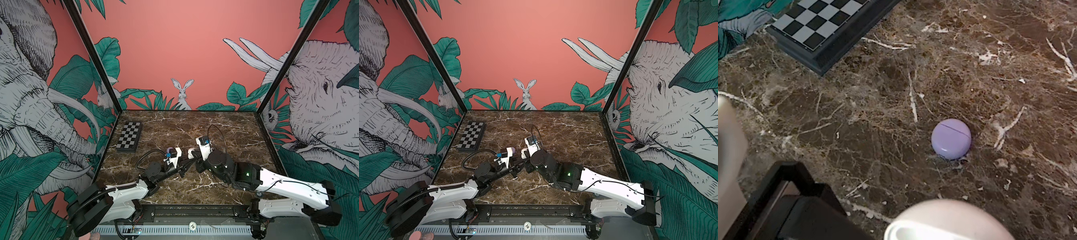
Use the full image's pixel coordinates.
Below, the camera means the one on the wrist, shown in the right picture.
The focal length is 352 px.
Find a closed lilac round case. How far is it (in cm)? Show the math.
Pixel: (950, 140)
Endpoints: (933, 130), (970, 148)
Size in the image = √((970 − 933)² + (148 − 130)²) = 41 px
Real size ≈ 5.0 cm
Depth = focal length × real size ÷ size in the image = 352 × 5.0 ÷ 41 = 42.9 cm
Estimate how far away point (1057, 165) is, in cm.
41.3
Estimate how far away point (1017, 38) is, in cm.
54.2
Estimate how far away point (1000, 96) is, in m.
0.483
